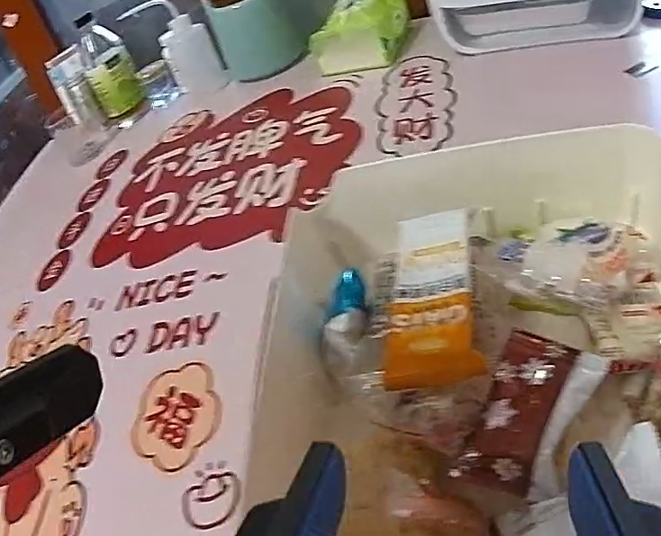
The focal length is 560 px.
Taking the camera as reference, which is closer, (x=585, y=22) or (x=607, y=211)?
(x=607, y=211)

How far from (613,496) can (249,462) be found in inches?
7.36

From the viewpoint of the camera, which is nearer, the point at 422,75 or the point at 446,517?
the point at 446,517

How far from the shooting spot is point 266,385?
0.899 feet

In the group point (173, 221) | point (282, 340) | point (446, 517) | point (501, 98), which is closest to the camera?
point (446, 517)

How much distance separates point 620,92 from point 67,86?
807 mm

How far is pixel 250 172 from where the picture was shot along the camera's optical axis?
1.919 ft

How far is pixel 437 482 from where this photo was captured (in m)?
0.249

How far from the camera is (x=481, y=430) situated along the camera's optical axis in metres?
0.245

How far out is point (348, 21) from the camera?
2.082 feet

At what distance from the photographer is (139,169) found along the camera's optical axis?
0.698m

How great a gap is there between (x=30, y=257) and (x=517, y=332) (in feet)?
2.120

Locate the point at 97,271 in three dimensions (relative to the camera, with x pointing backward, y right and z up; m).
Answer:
(-0.569, -0.258, 0.001)

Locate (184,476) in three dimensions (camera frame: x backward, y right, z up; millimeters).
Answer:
(-355, -107, -140)

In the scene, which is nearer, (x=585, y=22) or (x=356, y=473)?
(x=356, y=473)

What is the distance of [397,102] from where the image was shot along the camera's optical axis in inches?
22.98

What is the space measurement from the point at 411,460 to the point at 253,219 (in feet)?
1.045

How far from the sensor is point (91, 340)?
49.3cm

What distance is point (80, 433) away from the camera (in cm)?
41.9

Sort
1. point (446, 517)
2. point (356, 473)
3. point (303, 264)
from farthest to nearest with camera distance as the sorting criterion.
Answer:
1. point (303, 264)
2. point (356, 473)
3. point (446, 517)

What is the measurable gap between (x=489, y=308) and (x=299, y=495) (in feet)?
0.693

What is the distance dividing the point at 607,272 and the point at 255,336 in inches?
10.16

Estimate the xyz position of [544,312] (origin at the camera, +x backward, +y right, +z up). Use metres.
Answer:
(-0.330, 0.135, -0.028)
